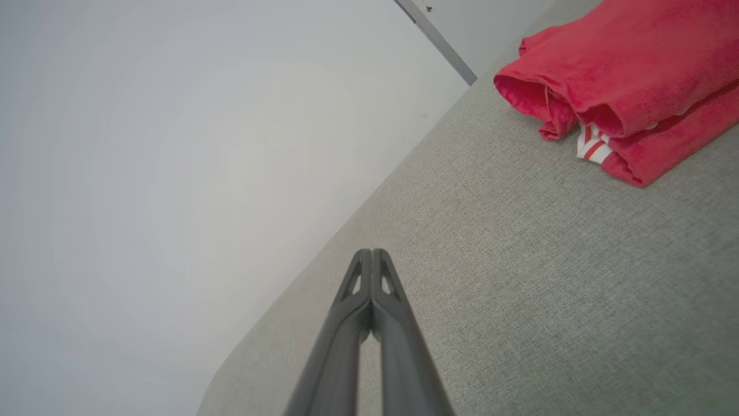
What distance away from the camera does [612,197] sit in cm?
15.8

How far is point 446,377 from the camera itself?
0.180 m

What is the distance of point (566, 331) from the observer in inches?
5.67

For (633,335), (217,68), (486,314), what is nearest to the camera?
(633,335)

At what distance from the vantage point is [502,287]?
0.182 m

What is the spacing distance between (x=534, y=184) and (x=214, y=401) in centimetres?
58.4

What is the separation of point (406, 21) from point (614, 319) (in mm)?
601

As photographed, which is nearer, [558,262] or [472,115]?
[558,262]

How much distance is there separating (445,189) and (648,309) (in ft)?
0.599

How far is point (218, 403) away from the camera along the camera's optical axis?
46.1 centimetres

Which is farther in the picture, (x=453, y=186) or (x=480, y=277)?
(x=453, y=186)

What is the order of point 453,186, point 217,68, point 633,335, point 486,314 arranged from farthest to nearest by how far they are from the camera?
point 217,68
point 453,186
point 486,314
point 633,335

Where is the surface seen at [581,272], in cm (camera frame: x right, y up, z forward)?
(11.5, -2.3, 15.2)

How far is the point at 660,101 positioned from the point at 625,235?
0.228 feet

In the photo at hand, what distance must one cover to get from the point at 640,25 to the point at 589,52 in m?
0.028

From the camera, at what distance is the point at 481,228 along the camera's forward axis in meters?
0.218

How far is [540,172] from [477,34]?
0.537m

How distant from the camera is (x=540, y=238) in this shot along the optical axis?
0.586 feet

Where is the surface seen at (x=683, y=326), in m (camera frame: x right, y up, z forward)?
(0.132, -0.040, 0.112)

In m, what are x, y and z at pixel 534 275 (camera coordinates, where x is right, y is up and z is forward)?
(0.100, -0.027, 0.170)

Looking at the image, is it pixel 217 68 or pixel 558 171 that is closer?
pixel 558 171

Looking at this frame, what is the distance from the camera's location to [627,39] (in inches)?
6.38

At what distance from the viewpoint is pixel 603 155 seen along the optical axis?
0.172 metres
